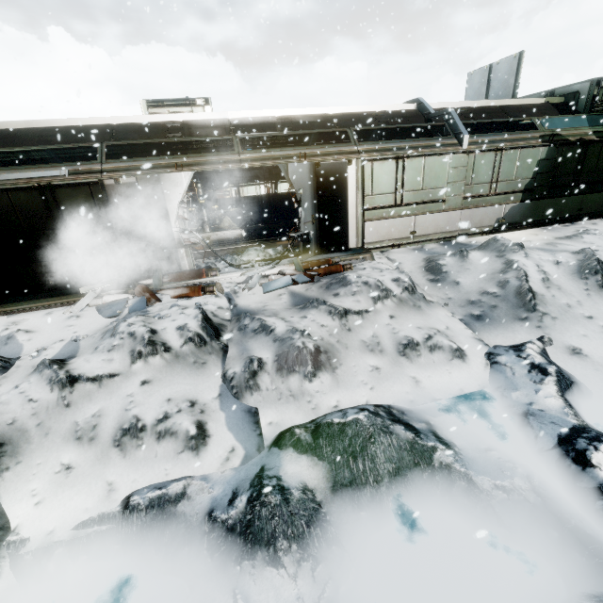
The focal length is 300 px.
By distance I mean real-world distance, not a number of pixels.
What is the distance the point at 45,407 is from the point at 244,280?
5.12 metres

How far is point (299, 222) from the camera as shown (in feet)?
28.2

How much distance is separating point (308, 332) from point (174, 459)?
9.80 feet

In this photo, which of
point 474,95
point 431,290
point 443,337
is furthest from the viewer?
point 474,95

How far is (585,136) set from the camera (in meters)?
11.0

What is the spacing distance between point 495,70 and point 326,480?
21398 mm

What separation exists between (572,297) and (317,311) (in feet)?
19.5

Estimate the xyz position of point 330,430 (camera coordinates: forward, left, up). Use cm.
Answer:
(419, -40, -179)

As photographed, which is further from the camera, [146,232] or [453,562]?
[146,232]

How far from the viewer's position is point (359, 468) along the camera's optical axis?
3840mm

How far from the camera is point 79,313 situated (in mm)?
7309

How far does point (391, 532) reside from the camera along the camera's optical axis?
3.53 meters

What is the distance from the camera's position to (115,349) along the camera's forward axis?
533cm

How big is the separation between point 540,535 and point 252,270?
7277 millimetres

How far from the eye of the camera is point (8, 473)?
3986 mm

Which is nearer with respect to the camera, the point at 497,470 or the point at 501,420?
the point at 497,470

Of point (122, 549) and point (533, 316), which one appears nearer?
point (122, 549)

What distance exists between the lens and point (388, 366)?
5625 mm

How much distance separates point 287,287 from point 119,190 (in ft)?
16.8

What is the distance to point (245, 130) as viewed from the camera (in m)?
9.91

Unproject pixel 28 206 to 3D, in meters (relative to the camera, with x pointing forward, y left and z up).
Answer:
(7.40, 6.69, 2.32)

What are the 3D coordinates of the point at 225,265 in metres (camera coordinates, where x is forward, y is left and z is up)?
(9.24, 2.32, 1.11)

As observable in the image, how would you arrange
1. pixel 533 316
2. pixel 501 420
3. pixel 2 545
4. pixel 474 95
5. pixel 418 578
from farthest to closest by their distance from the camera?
pixel 474 95, pixel 533 316, pixel 501 420, pixel 2 545, pixel 418 578
